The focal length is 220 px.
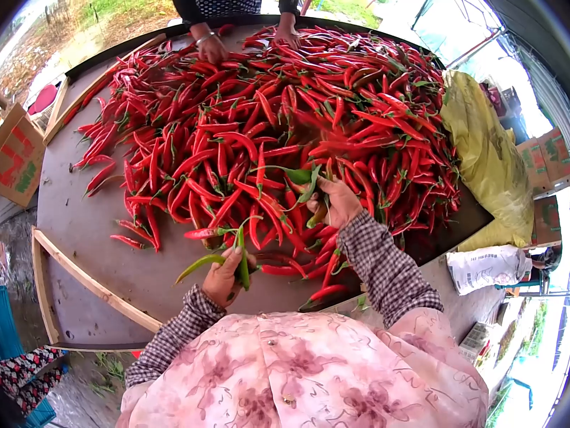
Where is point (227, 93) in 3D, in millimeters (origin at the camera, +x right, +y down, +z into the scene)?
(-174, -375, 589)

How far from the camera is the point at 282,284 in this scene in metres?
0.51

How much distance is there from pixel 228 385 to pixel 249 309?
1.166ft

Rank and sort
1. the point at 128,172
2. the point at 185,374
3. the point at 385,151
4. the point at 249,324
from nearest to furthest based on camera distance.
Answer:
1. the point at 185,374
2. the point at 249,324
3. the point at 128,172
4. the point at 385,151

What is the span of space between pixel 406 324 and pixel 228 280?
0.29 metres

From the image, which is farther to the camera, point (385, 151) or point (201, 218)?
point (385, 151)

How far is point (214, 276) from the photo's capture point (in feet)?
1.15

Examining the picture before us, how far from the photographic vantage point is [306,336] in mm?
234

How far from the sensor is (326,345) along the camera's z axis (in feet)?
0.69

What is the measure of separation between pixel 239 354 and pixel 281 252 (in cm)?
31.8

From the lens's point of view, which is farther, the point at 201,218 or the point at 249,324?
the point at 201,218

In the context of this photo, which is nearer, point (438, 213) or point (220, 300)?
point (220, 300)

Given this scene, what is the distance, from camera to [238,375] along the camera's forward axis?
179mm

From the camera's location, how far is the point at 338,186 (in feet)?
1.20

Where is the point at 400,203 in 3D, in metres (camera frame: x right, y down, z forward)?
(0.314, -0.029, 0.537)

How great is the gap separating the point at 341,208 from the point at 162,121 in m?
0.51

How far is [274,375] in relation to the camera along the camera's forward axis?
0.17 m

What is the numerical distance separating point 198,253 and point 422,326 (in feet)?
1.56

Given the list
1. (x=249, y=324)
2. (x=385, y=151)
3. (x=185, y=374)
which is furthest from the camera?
(x=385, y=151)

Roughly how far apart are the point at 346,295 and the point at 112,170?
73.6 centimetres

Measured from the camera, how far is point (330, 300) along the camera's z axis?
0.52 m

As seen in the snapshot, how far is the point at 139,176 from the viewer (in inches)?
18.62

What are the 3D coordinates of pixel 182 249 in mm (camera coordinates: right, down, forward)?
(-245, 85, 482)
